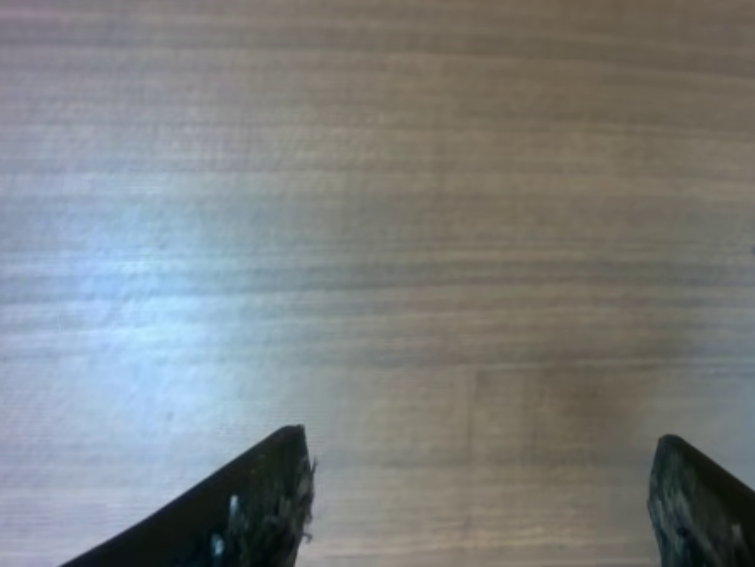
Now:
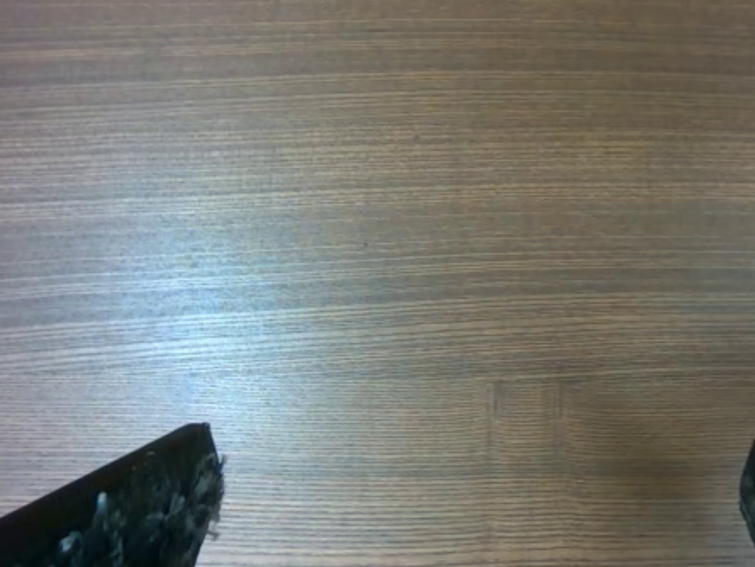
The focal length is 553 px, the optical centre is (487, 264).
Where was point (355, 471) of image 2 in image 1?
[333, 461]
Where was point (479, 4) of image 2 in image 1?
out of view
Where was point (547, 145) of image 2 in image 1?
[532, 135]
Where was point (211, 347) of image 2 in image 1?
[181, 333]
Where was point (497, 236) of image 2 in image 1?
[481, 226]
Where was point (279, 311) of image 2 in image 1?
[254, 297]
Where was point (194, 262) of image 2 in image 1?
[162, 243]
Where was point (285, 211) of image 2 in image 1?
[262, 193]
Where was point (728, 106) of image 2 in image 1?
[708, 104]
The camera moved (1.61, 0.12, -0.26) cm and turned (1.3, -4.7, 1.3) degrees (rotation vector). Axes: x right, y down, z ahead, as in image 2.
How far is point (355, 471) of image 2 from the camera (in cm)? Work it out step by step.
Match in image 1: (333, 461)
Lens distortion: small
Without the rotation = (333, 461) rotated by (-1.3, 4.7, -1.3) degrees = (384, 474)
Parallax in x = 384 - 355 = 29 px
Pixels from centre = 384 - 487 = -103 px
Depth = (focal length * move right - pixels from centre * move ahead) / parallax = (553 * 1.61 - (-103) * (-0.26)) / 29 = (890.33 - 26.78) / 29 = 863.55 / 29 = 29.8 cm
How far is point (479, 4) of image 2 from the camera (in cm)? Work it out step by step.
Match in image 1: out of view, so can't triangulate
Estimated depth ≈ 34.2 cm
